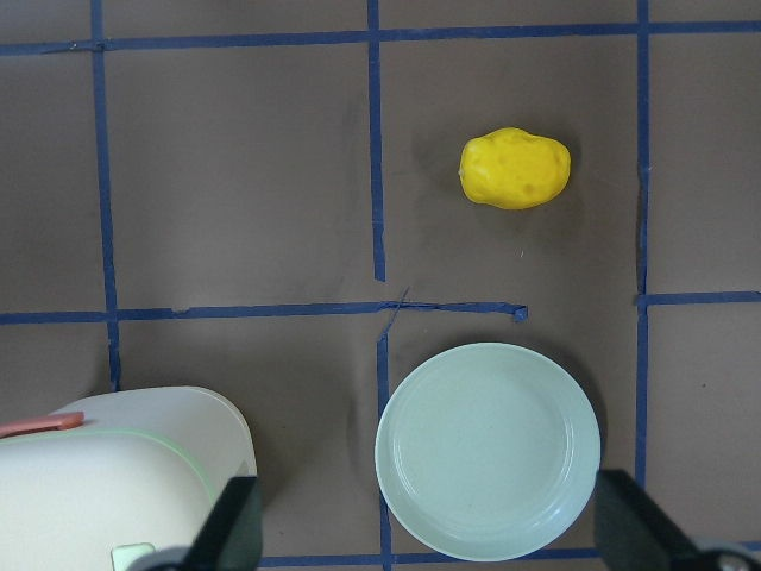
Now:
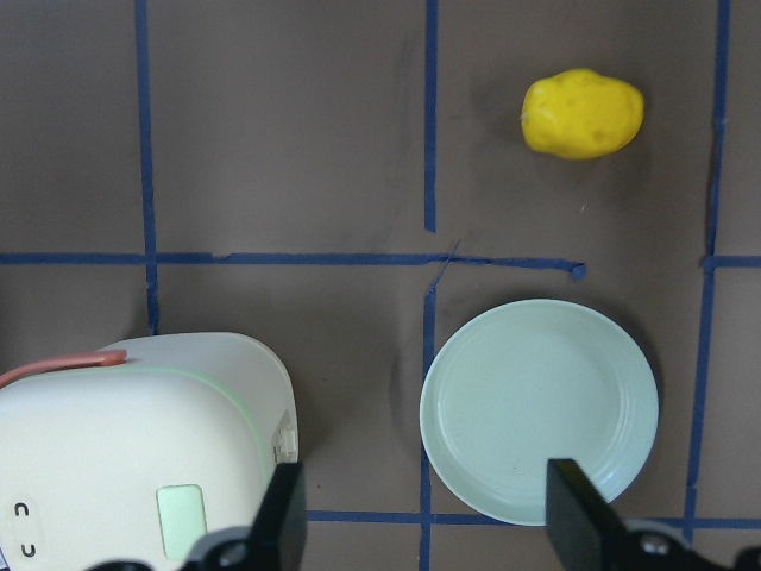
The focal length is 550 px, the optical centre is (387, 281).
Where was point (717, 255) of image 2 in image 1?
[649, 294]
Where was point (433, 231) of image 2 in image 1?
[383, 280]
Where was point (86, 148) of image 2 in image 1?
[46, 211]
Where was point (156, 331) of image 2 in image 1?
[118, 386]
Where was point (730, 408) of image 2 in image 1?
[671, 438]
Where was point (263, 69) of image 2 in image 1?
[216, 133]
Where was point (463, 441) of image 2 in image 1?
[419, 482]
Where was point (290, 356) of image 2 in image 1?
[250, 405]
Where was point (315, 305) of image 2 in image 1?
[272, 354]
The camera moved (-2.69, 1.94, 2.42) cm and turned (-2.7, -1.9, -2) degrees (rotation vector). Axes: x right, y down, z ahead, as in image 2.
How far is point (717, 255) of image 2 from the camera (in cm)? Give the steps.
Same point in image 1: (649, 294)
Lens distortion: small
Without the rotation = (649, 294) rotated by (2.7, 1.9, 2) degrees = (671, 278)
Disparity in x = 671 − 717 = -46 px
Pixels from centre = 671 − 387 = 284 px
Depth = (focal length × move right − pixels from centre × move ahead) / disparity = (550 × (-2.69) − 284 × 2.42) / (-46) = (-1479.5 − 687.28) / (-46) = -2166.78 / (-46) = 47.1 cm
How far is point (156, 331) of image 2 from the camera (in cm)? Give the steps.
Same point in image 1: (118, 386)
Lens distortion: small
Without the rotation = (118, 386) rotated by (2.7, 1.9, 2) degrees = (139, 349)
Disparity in y = 349 − 331 = 18 px
Pixels from centre = 349 − 281 = 68 px
Depth = (focal length × move down − pixels from centre × move ahead) / disparity = (550 × 1.94 − 68 × 2.42) / 18 = (1067 − 164.56) / 18 = 902.44 / 18 = 50.1 cm
